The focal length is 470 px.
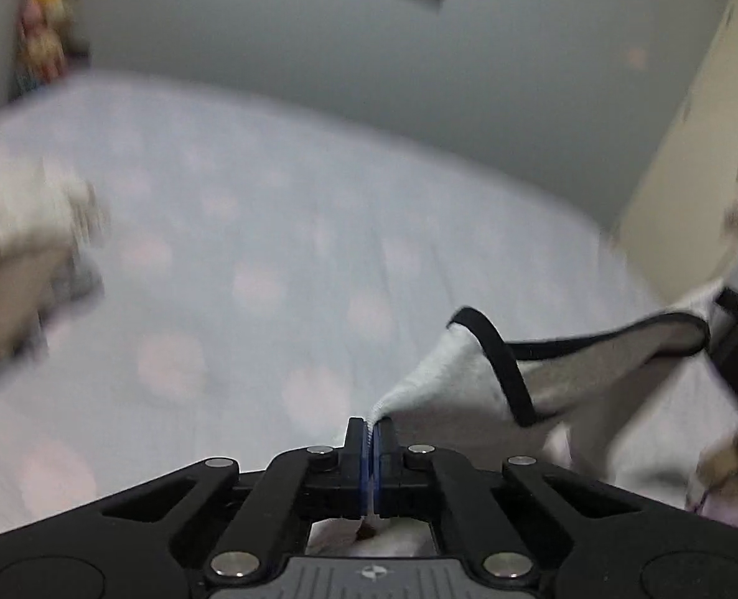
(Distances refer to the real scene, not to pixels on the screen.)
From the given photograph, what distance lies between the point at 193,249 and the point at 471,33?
5.727 feet

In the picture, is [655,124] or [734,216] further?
[655,124]

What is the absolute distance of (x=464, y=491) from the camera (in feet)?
0.277

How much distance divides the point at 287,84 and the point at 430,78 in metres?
0.618

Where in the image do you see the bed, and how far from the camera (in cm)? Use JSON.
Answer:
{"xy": [277, 214], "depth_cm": 75.1}

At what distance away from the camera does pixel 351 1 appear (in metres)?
1.641

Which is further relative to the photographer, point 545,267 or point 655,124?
point 655,124

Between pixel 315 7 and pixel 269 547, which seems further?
pixel 315 7

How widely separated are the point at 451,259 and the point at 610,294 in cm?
48.6

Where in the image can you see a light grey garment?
(452, 364)

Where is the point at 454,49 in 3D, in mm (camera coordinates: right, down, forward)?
(368, -1098, 1799)

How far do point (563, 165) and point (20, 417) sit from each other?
7.856 feet

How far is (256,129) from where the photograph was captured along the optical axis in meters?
1.081

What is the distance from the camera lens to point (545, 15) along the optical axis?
1.724 meters

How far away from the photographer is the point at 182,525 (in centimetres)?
6.7

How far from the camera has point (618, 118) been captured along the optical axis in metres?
2.038

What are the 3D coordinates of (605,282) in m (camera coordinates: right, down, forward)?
(0.610, -0.048, 1.092)

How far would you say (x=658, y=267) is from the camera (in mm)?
2122

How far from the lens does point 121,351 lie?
0.417 metres

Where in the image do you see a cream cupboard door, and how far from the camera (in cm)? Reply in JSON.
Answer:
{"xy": [713, 152], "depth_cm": 181.0}
